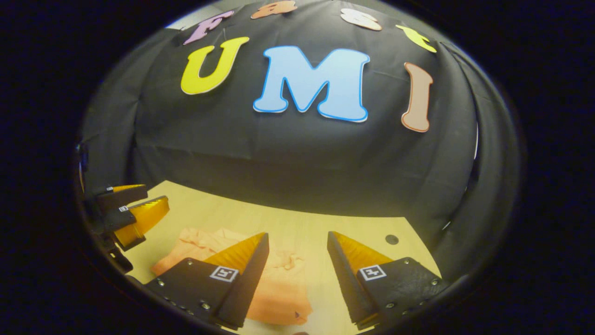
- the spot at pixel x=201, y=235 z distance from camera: 11.9 inches.
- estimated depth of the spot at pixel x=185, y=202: 16.1 inches.
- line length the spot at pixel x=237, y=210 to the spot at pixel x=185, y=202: 8.3 inches.
